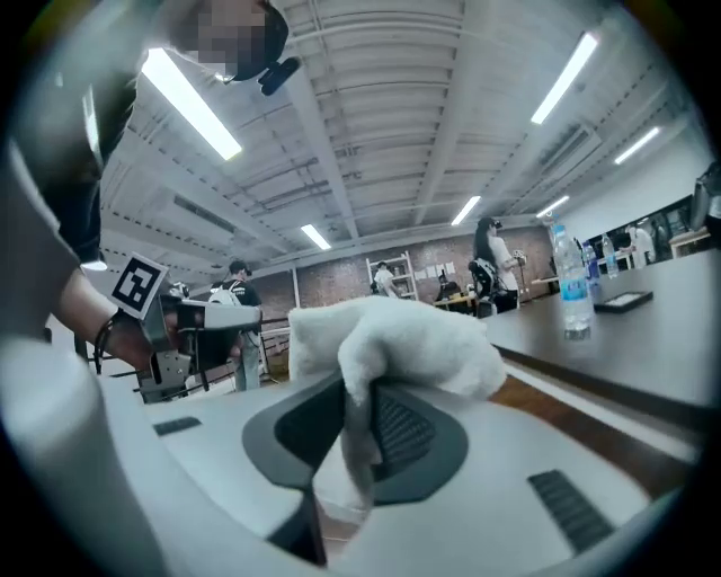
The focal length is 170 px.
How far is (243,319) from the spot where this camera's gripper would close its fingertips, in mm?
170

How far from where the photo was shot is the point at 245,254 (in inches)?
157.47

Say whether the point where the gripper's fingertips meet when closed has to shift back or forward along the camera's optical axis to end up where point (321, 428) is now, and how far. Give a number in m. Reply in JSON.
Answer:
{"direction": "back", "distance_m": 0.034}

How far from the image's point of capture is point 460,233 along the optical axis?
4287mm

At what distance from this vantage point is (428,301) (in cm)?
418.2

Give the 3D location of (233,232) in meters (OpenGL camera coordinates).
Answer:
(-2.440, 1.033, -2.721)

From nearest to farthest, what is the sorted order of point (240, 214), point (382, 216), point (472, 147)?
point (472, 147) → point (240, 214) → point (382, 216)

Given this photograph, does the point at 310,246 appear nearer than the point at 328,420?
No

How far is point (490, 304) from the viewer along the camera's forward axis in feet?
4.743

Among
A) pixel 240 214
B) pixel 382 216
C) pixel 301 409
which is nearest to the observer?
pixel 301 409

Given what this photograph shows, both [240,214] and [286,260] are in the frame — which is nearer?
[240,214]

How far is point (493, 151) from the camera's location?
6.564 feet

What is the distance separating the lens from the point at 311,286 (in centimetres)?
455.5

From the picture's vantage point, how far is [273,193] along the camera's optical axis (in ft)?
7.927

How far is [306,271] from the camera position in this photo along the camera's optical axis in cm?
462.1

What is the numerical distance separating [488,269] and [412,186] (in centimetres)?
236.1

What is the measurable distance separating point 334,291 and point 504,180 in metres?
4.685

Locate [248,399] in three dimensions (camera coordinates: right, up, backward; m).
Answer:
(-0.058, -0.058, -0.069)

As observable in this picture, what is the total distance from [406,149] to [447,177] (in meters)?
1.221

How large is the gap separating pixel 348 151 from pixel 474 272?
2201mm

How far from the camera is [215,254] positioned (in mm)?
3599

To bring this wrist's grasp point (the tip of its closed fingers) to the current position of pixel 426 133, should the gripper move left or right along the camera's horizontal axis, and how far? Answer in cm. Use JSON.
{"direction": "right", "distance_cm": 87.7}

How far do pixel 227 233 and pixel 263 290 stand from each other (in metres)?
2.286

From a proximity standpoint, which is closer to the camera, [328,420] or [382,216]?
[328,420]

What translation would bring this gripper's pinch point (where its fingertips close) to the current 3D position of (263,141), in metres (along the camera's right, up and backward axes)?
(-1.162, 1.776, -1.373)

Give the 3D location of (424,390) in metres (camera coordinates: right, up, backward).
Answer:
(0.030, -0.050, -0.072)

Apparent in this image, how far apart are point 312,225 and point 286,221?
1045mm
